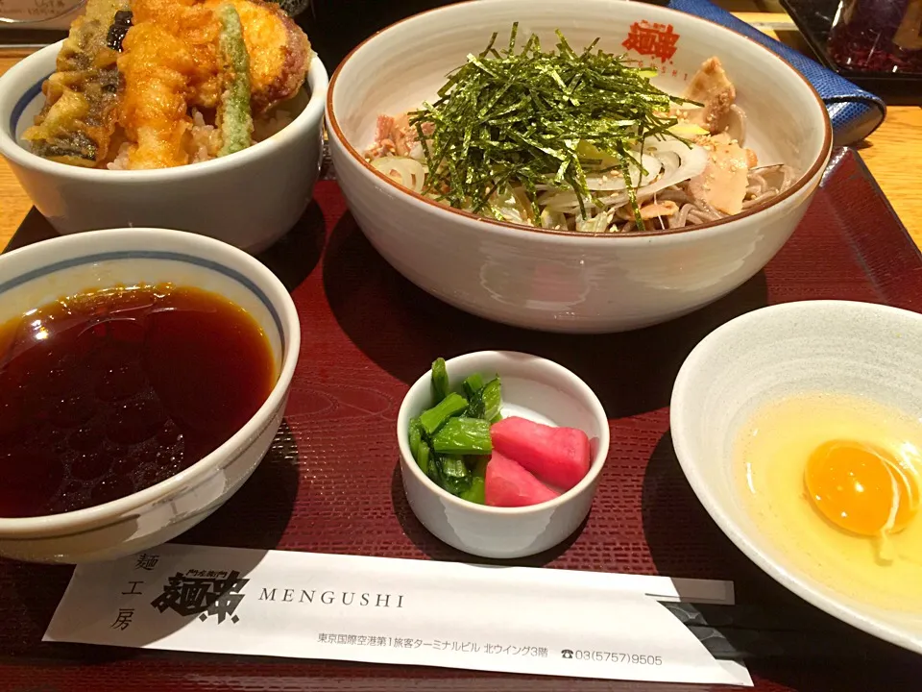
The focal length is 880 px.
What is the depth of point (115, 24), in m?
0.413
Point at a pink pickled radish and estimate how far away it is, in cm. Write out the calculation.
Position in the image: (544, 450)
Endpoints: (490, 428), (588, 468)
Apparent size = √((588 - 490)² + (468 - 428)²) = 106 px
Actual size ≈ 4.0 cm
Depth = focal length · actual size / apparent size = 880 · 4.0 / 106 = 33.2 cm
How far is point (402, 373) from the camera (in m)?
0.396
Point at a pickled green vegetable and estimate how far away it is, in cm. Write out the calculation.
Position in the image: (457, 433)
Endpoints: (444, 360), (451, 493)
Apparent size = √((451 - 444)² + (493 - 360)²) = 133 px
Actual size ≈ 5.0 cm
Depth = focal length · actual size / apparent size = 880 · 5.0 / 133 = 33.1 cm
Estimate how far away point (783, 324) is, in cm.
37.5
